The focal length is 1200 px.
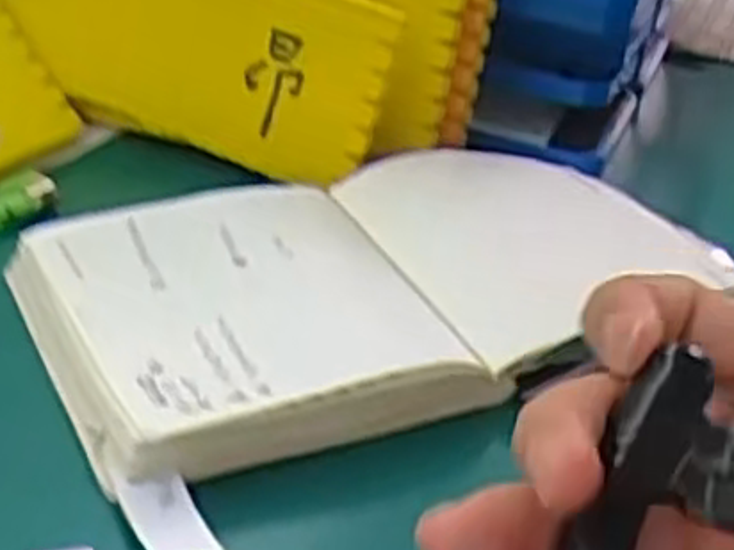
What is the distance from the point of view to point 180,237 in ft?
1.364

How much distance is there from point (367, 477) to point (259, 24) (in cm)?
20.7

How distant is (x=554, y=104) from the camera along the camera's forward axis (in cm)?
53.4

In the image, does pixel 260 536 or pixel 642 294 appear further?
pixel 260 536

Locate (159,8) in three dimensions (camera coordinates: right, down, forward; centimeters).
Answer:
(-8.5, -10.9, 49.2)

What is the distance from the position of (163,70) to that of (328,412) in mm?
204

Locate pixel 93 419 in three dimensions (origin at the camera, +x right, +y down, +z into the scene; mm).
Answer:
(-79, 42, 346)

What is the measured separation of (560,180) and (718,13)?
0.245 meters

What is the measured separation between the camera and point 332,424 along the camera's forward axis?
355 mm

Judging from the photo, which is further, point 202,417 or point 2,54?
point 2,54

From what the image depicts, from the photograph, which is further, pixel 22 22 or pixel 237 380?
pixel 22 22

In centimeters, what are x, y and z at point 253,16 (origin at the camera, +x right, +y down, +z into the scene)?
(-4.5, -10.3, 48.3)

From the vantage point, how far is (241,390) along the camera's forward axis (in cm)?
34.5

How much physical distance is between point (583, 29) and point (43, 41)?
230mm

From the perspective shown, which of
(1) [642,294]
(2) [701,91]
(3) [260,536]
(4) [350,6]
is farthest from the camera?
(2) [701,91]

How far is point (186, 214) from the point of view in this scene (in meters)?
0.429

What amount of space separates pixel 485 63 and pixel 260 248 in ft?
0.556

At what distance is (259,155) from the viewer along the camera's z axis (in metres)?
0.493

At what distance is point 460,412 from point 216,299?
0.280 ft

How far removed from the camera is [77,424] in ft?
1.154

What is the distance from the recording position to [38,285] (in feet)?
1.304

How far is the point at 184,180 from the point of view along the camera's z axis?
510 millimetres

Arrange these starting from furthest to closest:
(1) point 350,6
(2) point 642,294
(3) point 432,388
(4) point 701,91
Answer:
1. (4) point 701,91
2. (1) point 350,6
3. (3) point 432,388
4. (2) point 642,294
